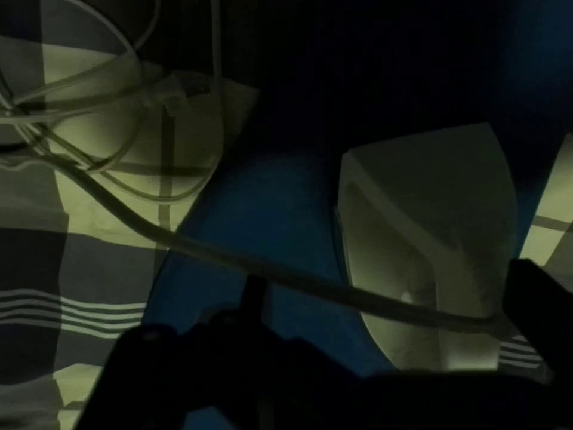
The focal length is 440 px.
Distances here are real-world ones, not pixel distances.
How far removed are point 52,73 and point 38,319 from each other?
8.65 inches

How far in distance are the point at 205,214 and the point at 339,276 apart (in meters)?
0.12

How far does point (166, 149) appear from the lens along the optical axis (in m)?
0.32

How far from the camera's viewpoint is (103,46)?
0.28m

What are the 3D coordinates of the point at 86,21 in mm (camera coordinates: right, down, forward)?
(-121, -117, 273)

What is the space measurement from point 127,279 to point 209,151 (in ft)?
0.45

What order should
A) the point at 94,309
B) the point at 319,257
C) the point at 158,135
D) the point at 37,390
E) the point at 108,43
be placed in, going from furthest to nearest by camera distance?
1. the point at 37,390
2. the point at 94,309
3. the point at 319,257
4. the point at 158,135
5. the point at 108,43

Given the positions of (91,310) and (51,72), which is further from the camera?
(91,310)

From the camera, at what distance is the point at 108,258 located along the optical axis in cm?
36.6

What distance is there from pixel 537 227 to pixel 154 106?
12.44 inches

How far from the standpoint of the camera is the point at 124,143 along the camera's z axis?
0.31 m

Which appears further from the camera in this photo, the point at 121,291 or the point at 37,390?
the point at 37,390

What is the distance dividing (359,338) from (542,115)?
239mm

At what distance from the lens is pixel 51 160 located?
12.52 inches

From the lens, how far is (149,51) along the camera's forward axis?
0.930 feet

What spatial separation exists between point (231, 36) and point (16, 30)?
129 mm

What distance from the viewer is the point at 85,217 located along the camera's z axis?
1.140 ft

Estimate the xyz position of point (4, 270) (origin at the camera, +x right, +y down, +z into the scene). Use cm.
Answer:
(-22.9, 4.5, 36.9)

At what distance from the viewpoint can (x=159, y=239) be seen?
355mm

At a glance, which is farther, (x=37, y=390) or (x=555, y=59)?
(x=37, y=390)

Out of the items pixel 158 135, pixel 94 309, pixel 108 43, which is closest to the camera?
pixel 108 43

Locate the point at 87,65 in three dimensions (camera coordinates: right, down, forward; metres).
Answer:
(-0.126, -0.095, 0.287)

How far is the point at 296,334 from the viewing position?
15.71 inches
